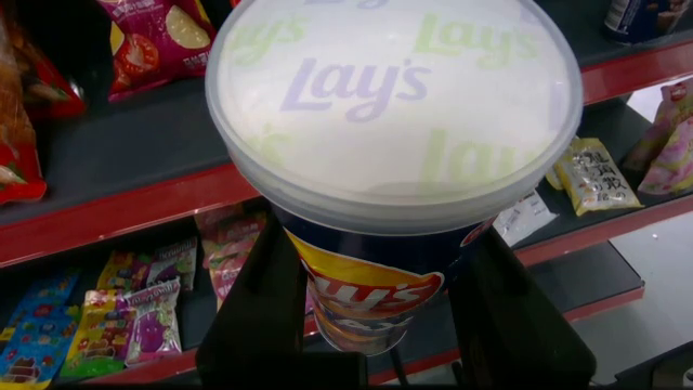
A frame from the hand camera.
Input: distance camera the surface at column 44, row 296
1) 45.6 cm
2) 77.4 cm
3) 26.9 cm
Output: 2
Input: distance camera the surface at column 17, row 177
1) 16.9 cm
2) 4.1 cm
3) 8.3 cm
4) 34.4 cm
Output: 4
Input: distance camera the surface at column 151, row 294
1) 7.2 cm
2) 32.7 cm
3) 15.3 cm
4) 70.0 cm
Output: 4
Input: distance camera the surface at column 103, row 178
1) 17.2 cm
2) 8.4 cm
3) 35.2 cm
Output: 3
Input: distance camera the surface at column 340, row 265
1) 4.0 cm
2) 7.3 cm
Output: 2
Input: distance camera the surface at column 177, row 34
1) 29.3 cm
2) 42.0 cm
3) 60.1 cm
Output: 2
